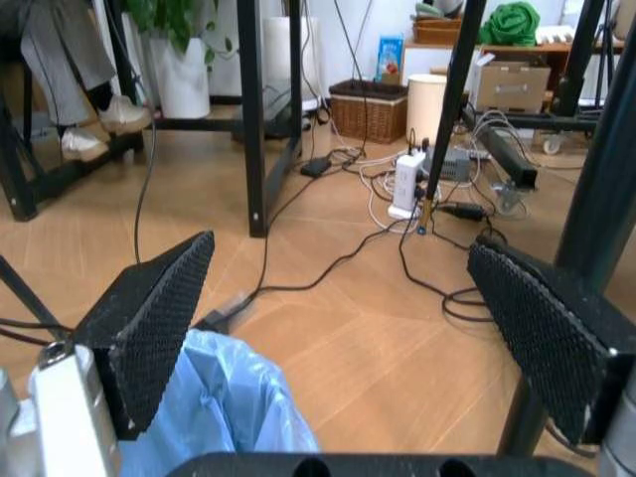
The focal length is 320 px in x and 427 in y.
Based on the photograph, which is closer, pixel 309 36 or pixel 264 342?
pixel 264 342

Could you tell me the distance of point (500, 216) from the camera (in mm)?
1175

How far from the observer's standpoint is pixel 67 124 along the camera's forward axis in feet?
3.997

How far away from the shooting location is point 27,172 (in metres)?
1.324

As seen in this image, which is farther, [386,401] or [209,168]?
[209,168]

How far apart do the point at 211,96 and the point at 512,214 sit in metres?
2.296

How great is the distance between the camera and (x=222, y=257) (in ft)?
3.126

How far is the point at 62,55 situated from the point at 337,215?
1.094 meters

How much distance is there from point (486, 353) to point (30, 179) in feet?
5.517

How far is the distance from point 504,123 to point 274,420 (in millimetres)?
1897

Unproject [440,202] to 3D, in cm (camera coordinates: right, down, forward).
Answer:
(47.8, -10.7, 123.8)

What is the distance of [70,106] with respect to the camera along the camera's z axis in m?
1.193

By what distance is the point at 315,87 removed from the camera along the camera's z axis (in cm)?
223.5

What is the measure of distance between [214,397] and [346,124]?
67.34 inches

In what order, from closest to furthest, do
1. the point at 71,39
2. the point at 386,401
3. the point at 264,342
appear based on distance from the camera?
1. the point at 386,401
2. the point at 264,342
3. the point at 71,39

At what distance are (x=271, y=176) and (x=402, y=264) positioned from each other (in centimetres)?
58.0

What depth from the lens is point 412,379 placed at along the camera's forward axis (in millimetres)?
635

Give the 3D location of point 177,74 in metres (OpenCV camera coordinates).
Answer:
(-0.930, -0.826, 2.127)

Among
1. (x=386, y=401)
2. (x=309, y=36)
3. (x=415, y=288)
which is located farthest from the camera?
(x=309, y=36)

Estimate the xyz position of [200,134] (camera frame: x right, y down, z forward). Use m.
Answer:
(-0.727, -0.490, 1.997)

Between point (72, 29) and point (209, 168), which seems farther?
point (209, 168)

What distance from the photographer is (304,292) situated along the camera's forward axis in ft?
2.747

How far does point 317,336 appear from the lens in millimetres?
720
